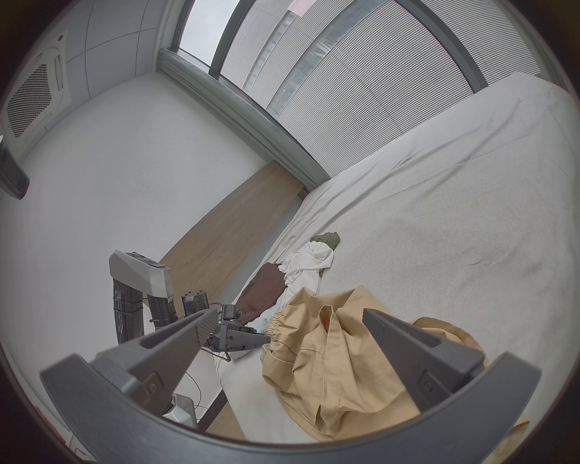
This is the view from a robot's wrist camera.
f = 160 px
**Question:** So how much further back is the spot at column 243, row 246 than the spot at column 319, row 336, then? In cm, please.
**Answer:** 78.1 cm.

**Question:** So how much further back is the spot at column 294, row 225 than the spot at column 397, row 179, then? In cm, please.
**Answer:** 54.8 cm.

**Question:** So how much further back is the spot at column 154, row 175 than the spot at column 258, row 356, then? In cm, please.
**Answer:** 48.2 cm.

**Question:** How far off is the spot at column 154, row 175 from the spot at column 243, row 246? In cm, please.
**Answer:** 82.5 cm.

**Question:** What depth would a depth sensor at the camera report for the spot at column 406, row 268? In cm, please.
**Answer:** 25.6 cm.

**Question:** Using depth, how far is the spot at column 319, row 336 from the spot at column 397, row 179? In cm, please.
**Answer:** 55.3 cm.

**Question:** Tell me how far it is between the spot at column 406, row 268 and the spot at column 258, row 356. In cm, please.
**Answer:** 44.2 cm.

